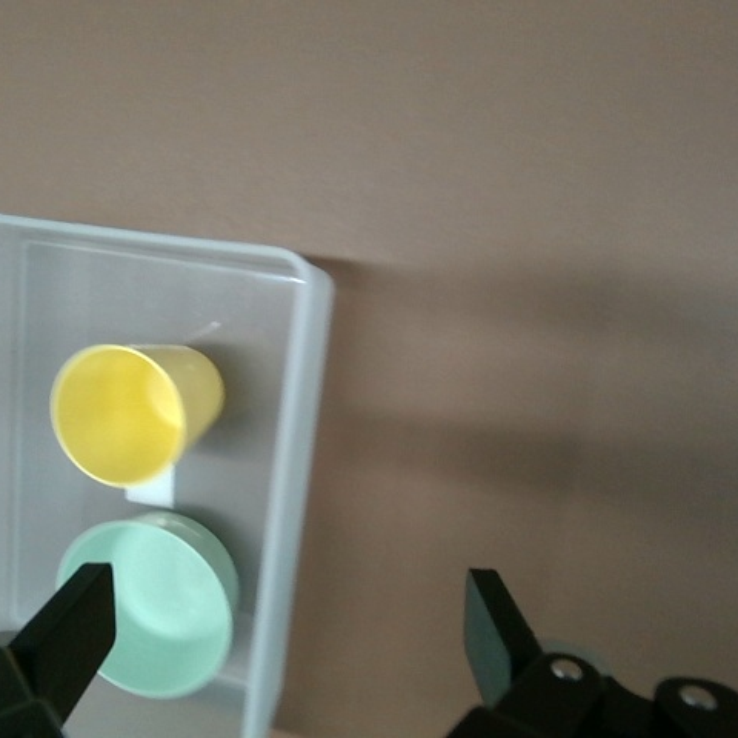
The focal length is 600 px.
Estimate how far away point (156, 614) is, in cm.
42.7
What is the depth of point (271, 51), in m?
0.349
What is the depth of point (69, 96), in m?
0.379
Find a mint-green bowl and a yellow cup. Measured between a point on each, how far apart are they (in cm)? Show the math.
Mint-green bowl: pixel (148, 608), depth ≈ 42.8 cm
Yellow cup: pixel (125, 412), depth ≈ 36.5 cm
Difference in the image plane ≈ 14.5 cm
Depth difference = 42.8 - 36.5 = 6.3 cm
Distance = sqrt(difference in the image plane^2 + depth difference^2) = sqrt(14.5^2 + 6.3^2) = 15.8 cm
